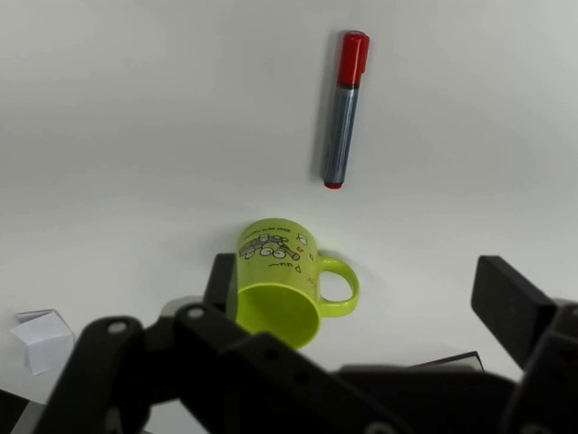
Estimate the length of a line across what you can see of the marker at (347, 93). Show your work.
Real size ≈ 12.9 cm
Endpoints: (332, 188), (357, 31)
Apparent size = √((357 - 332)² + (188 - 31)²) = 159 px
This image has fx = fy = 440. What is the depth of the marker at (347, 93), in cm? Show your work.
Depth = focal length × real size / apparent size = 440 × 12.9 / 159 = 35.7 cm
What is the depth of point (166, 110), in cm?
37.8
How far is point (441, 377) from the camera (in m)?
0.095
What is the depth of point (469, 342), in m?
0.514
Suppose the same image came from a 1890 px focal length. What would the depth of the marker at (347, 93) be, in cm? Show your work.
Depth = focal length × real size / apparent size = 1890 × 12.9 / 159 = 153.3 cm
